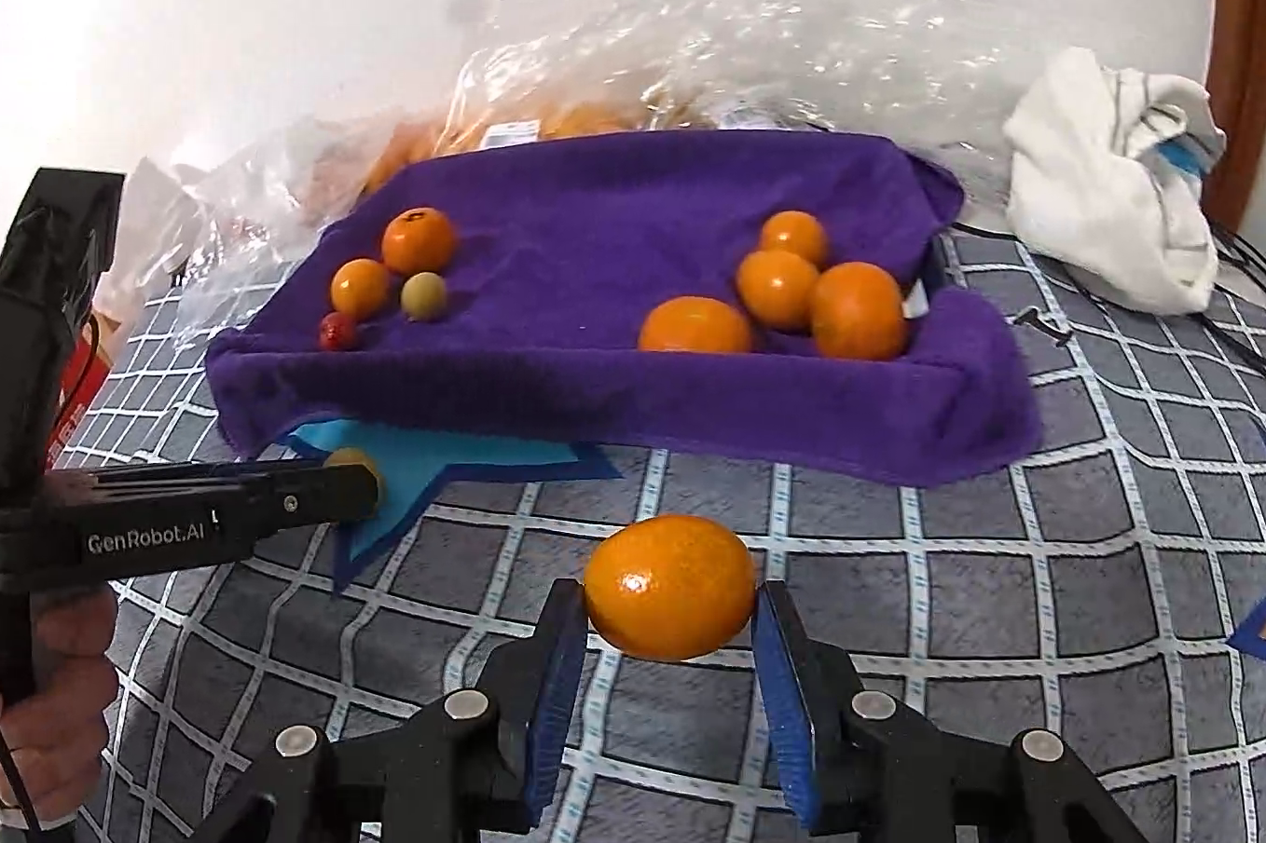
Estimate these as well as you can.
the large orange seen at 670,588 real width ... 0.034 m
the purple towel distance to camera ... 0.298 m
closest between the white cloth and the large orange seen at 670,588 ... the large orange
